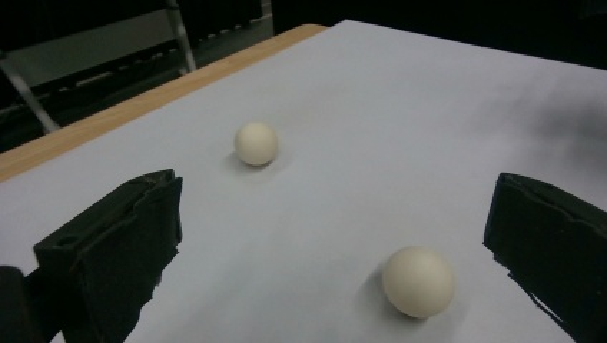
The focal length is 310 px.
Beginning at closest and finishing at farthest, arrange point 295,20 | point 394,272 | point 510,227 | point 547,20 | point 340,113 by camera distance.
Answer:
point 510,227, point 394,272, point 340,113, point 547,20, point 295,20

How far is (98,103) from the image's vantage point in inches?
65.33

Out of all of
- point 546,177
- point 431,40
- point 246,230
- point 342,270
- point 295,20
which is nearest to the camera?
point 342,270

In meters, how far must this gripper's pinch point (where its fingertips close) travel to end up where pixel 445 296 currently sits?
0.103

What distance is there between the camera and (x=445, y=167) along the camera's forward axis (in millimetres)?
279

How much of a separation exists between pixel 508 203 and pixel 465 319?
140 mm

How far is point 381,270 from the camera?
0.680 ft

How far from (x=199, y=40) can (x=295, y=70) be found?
2.037 metres

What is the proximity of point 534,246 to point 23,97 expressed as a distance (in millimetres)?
1757

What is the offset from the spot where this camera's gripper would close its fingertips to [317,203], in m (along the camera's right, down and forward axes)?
(0.001, 0.020, 0.142)

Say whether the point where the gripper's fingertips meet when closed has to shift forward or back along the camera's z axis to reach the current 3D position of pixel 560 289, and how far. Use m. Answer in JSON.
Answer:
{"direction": "back", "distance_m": 0.047}

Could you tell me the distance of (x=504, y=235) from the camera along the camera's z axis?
0.079m

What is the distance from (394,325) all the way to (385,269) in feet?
0.110

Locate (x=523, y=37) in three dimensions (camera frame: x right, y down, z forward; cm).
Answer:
(51.6, -31.2, 71.8)

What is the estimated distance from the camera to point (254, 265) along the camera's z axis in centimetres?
21.4

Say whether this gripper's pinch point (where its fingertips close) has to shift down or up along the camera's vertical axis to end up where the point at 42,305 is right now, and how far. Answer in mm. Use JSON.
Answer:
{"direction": "down", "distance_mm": 17}

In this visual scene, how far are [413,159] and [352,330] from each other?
16.8cm

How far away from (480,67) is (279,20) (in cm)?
123.7

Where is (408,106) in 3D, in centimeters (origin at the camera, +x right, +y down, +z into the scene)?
(12.3, -7.5, 35.8)

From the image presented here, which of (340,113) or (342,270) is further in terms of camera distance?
(340,113)

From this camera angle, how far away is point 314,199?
25.8 centimetres

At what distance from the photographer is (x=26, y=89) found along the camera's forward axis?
128.2cm

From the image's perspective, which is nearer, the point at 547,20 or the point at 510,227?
the point at 510,227

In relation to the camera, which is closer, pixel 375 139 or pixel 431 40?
pixel 375 139

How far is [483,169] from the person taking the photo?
27.5 cm

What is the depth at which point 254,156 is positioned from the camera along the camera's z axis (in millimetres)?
273

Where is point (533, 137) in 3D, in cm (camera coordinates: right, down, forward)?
(22.9, -3.3, 30.5)
